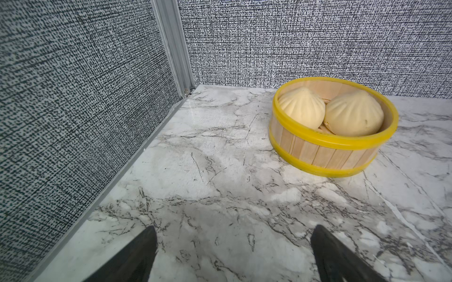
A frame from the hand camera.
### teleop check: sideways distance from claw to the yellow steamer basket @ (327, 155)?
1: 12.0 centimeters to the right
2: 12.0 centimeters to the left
1

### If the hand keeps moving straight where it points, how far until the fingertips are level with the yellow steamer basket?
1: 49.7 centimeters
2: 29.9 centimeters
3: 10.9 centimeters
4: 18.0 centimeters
3

